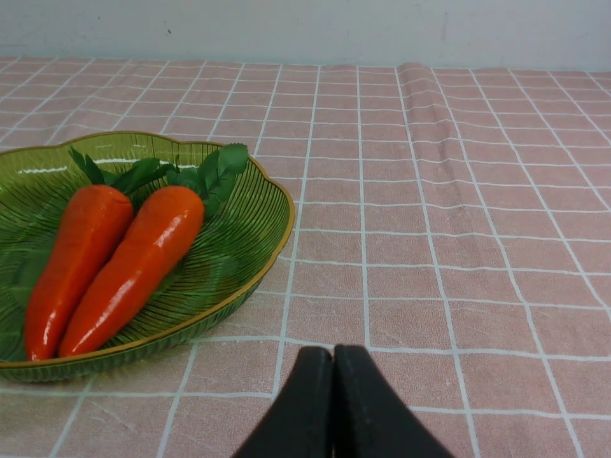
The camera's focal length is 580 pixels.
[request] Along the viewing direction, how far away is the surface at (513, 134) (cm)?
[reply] 55.9 cm, roughly.
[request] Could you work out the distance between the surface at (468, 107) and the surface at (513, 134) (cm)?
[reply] About 7.5 cm.
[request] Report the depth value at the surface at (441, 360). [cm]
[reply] Depth: 31.1 cm.
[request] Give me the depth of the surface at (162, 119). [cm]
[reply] The surface at (162, 119) sits about 58.1 cm away.
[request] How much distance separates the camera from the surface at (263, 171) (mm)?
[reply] Roughly 397 mm.
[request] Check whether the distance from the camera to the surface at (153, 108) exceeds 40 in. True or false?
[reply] False.
